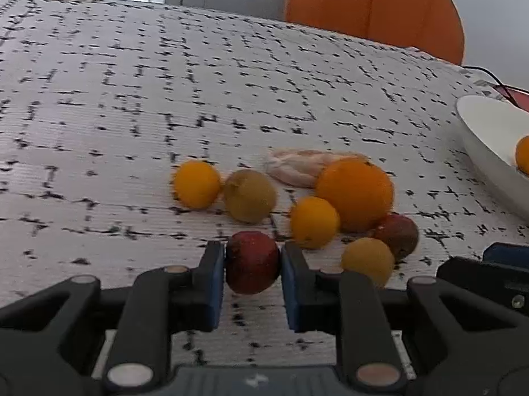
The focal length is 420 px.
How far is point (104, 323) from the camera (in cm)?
8.7
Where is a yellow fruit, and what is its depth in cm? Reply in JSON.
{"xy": [368, 260], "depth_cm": 17.9}
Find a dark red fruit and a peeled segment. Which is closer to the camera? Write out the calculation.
Dark red fruit: at (253, 261), depth ≈ 13.9 cm
Peeled segment: at (297, 164), depth ≈ 24.1 cm
Depths: 13.9 < 24.1
Closer: dark red fruit
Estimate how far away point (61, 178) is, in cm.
19.8
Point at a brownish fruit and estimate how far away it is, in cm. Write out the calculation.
Pixel: (251, 194)
Edges: (222, 197), (277, 197)
Span in the image = 277 - 222 = 55 px
Physical span ≈ 2.7 cm
Distance from the camera = focal length · physical span / span in the image = 420 · 2.7 / 55 = 20.6 cm
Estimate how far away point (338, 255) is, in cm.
20.4
